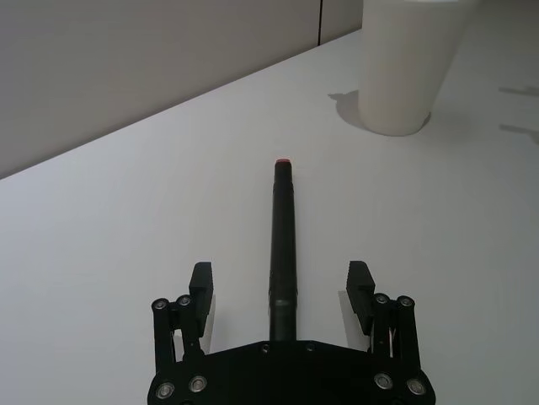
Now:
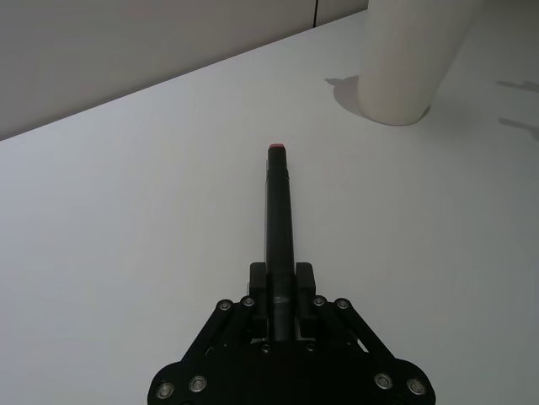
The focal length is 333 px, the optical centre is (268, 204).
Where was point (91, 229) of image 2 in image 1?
[113, 242]
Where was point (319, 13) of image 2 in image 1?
[322, 32]
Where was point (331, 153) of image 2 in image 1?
[334, 165]
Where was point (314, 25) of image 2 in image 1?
[319, 43]
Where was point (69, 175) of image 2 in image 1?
[93, 195]
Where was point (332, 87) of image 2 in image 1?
[334, 102]
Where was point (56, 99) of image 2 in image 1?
[80, 126]
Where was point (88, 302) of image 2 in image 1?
[112, 308]
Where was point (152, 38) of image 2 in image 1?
[165, 66]
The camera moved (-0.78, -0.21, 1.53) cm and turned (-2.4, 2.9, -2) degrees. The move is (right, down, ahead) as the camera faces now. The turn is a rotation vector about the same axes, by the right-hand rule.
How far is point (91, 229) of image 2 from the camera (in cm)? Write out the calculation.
Same point in image 1: (113, 242)
Lens distortion: small
Corrected for the turn = (113, 242) rotated by (2.4, -2.9, 2) degrees = (92, 223)
Shift in y = 223 - 229 = -6 px, too small to triangulate
Depth by eye ≈ 20.5 cm
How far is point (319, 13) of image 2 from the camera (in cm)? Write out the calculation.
Same point in image 1: (322, 32)
Lens distortion: small
Corrected for the turn = (322, 32) rotated by (2.4, -2.9, 2) degrees = (312, 17)
Shift in x = 312 - 319 = -7 px, too small to triangulate
Depth by eye ≈ 45.9 cm
